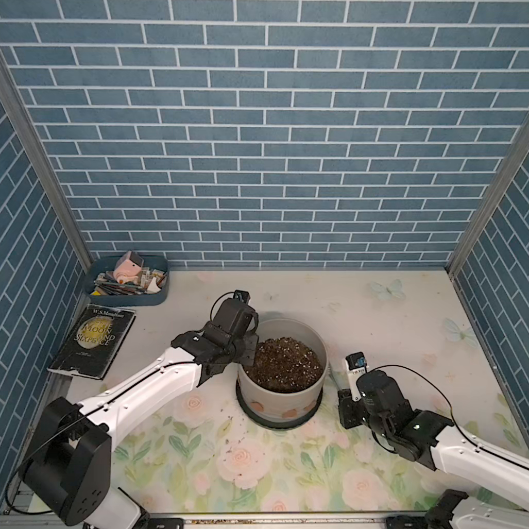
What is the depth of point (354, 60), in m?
0.800
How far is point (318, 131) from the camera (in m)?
0.920
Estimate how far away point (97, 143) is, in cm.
94.4
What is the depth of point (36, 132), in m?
0.920
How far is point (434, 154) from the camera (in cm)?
97.1
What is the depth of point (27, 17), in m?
0.745
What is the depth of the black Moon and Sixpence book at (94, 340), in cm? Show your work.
Opposite edges: (74, 374), (113, 306)
True size ≈ 21.9 cm
Size in the image = √((113 - 74)² + (374 - 306)²) = 78 px
Focal length ≈ 380 px
Depth = focal length × true size / size in the image = 380 × 21.9 / 78 = 106.7 cm
